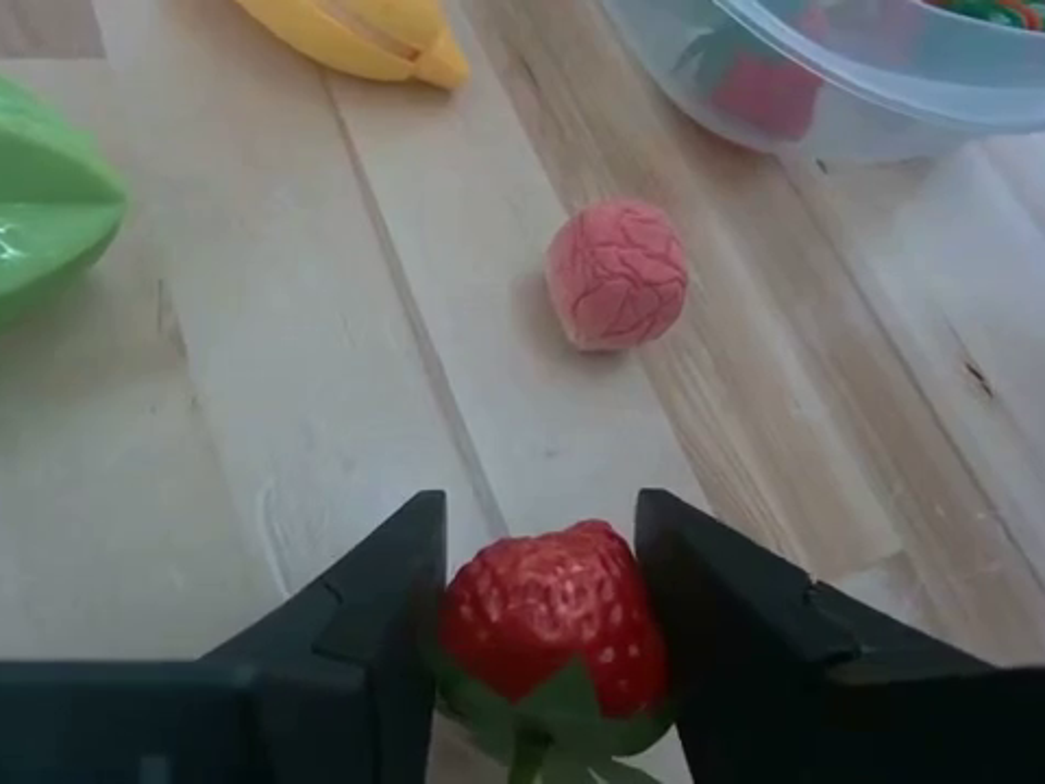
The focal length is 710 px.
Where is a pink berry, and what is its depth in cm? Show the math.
Location: (617, 275)
Opposite edges: (598, 201), (634, 344)
Size in pixels = sqrt((634 - 598)^2 + (344 - 201)^2) = 147 px
Real size ≈ 2.8 cm
Distance = focal length * real size / size in pixels = 710 * 2.8 / 147 = 13.5 cm
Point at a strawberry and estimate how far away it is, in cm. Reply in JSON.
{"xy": [554, 621], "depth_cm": 8.5}
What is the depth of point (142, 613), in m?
0.102
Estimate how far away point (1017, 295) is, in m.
0.210
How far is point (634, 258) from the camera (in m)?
0.130
